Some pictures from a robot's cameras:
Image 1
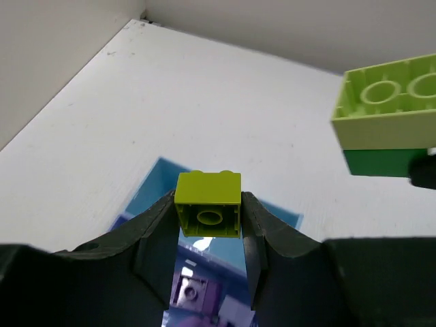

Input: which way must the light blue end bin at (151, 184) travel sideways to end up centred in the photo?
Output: Right.
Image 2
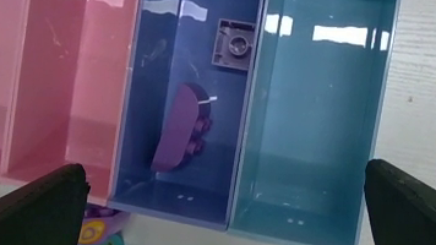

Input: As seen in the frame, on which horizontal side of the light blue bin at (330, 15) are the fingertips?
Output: Left.
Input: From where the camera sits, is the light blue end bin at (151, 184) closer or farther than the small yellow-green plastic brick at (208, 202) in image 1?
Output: Farther.
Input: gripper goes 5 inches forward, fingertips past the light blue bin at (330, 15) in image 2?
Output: No.
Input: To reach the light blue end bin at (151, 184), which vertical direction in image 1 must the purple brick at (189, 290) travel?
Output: Up.
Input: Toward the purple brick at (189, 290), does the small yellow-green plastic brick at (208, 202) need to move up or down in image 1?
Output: Down.
